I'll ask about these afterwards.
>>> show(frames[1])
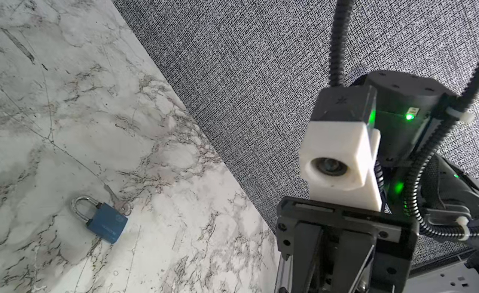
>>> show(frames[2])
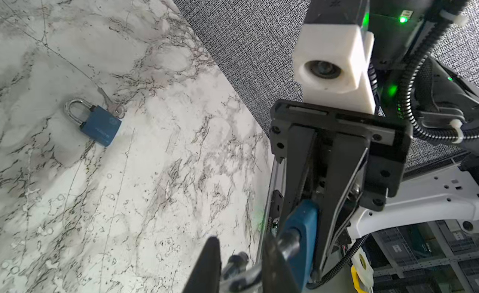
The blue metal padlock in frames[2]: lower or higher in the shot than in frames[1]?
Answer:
higher
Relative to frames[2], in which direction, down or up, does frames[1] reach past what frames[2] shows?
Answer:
up
